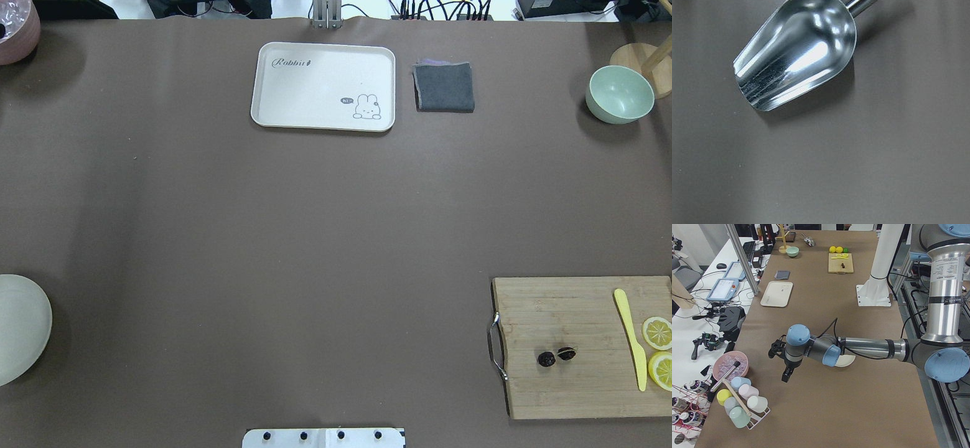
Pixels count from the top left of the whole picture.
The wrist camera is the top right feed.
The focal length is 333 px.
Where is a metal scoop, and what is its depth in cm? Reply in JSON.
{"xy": [795, 50], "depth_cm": 36.2}
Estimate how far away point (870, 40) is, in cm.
39.0
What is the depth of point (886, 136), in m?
0.387
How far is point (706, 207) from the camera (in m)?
0.389
